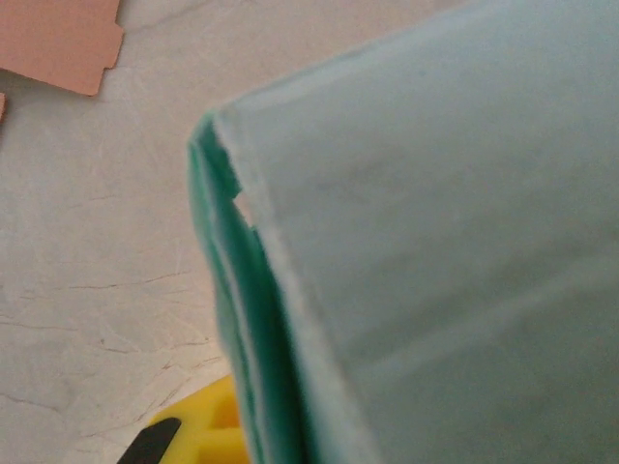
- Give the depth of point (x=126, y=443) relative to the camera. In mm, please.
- Approximately 128 mm
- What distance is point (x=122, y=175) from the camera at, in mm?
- Approximately 149 mm
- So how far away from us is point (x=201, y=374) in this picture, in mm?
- Approximately 133 mm
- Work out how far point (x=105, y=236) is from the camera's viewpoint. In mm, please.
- Approximately 143 mm
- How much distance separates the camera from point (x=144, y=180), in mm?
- Approximately 148 mm
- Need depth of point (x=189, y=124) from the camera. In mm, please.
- Approximately 154 mm
